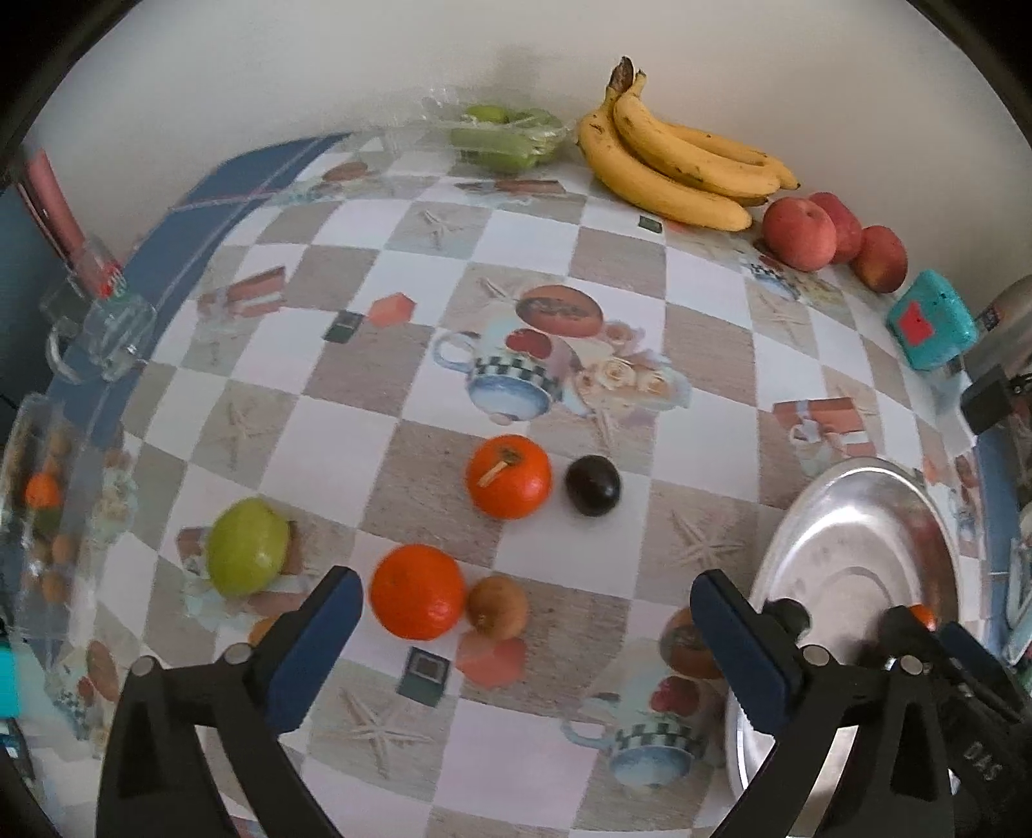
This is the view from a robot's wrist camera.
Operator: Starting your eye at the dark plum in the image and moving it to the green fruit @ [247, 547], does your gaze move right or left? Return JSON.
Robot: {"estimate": "left"}
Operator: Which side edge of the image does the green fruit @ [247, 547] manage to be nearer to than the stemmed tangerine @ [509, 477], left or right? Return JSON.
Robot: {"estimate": "left"}
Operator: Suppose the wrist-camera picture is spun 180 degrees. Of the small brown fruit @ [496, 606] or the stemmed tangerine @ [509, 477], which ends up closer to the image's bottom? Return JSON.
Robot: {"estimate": "the stemmed tangerine"}
